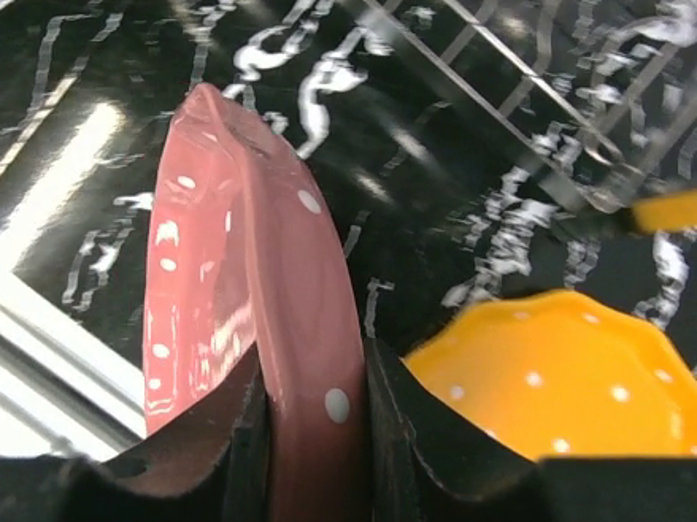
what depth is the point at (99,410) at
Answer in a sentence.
The camera sees the point at (99,410) at a depth of 34.5 cm.

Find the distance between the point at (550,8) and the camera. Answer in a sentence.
From where the picture was taken, the point at (550,8) is about 36.0 cm away.

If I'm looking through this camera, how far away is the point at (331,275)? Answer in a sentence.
The range from the camera to the point at (331,275) is 12.5 cm.

